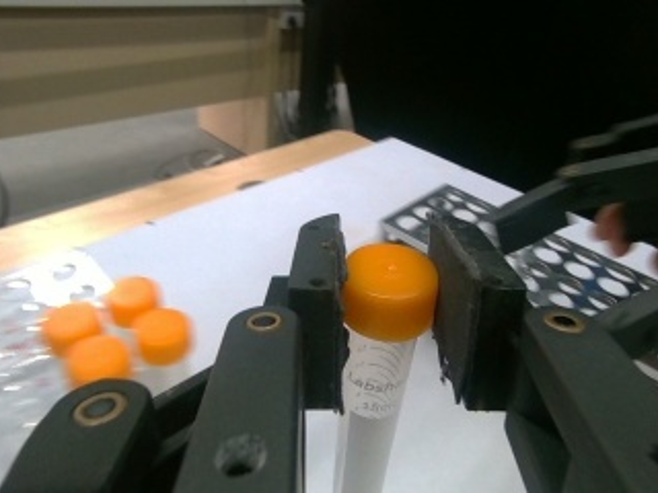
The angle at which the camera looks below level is 35 degrees.
